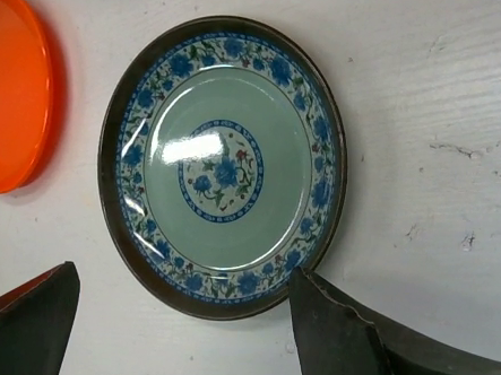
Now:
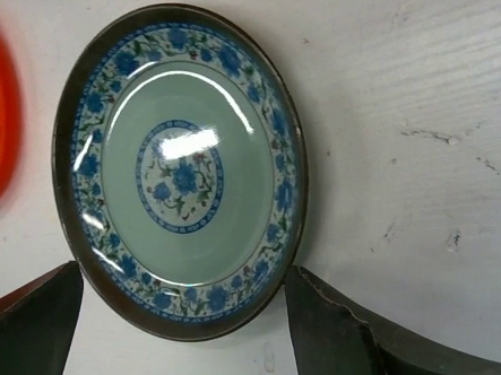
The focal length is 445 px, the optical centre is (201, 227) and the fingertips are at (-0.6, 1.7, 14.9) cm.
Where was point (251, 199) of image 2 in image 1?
[288, 195]
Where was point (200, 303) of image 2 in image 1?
[231, 286]
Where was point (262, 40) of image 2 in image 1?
[314, 55]
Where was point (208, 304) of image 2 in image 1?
[239, 288]
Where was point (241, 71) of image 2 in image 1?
[290, 81]
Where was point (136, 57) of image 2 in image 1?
[190, 60]
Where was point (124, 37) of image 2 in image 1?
[183, 42]
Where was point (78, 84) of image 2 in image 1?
[133, 80]
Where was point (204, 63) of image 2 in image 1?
[255, 71]
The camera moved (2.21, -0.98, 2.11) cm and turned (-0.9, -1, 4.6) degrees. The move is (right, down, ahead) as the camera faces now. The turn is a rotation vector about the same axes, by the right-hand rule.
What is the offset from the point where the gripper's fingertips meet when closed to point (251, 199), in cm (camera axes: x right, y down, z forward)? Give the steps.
In image 1: (288, 195)
Lens distortion: small
Corrected for the turn = (288, 195) rotated by (0.9, 1, -4.6) degrees = (293, 181)
Parallax in x = 293 - 251 = 42 px
Pixels from centre = 293 - 201 = 92 px
Depth = (focal length * move right - pixels from centre * move ahead) / parallax = (445 * 2.21 - 92 * 2.11) / 42 = (983.45 - 194.12) / 42 = 789.33 / 42 = 18.8 cm
Right of the camera = (x - centre x) * depth / focal length = (251 - 201) * 18.8 / 445 = 2.1 cm
Down from the camera = (y - centre y) * depth / focal length = (199 - 227) * 18.8 / 445 = -1.2 cm
From the fingertips = (right, down, depth) - fingertips = (2.1, -1.2, 18.8) - (-0.6, 1.7, 14.9) = (2.7, -2.9, 3.9) cm
If I closed now, would that point be between the fingertips? no
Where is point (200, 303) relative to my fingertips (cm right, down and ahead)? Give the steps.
In image 1: (231, 286)
Lens distortion: small
Corrected for the turn = (231, 286) rotated by (0.9, 1, -4.6) degrees = (243, 276)
Parallax in x = 243 - 200 = 43 px
Pixels from centre = 243 - 201 = 42 px
Depth = (focal length * move right - pixels from centre * move ahead) / parallax = (445 * 2.21 - 42 * 2.11) / 43 = (983.45 - 88.62) / 43 = 894.83 / 43 = 20.8 cm
Right of the camera = (x - centre x) * depth / focal length = (200 - 201) * 20.8 / 445 = 0.0 cm
Down from the camera = (y - centre y) * depth / focal length = (303 - 227) * 20.8 / 445 = 3.6 cm
From the fingertips = (right, down, depth) - fingertips = (0.0, 3.6, 20.8) - (-0.6, 1.7, 14.9) = (0.6, 1.9, 5.9) cm
If I closed now, would that point be between the fingertips? no
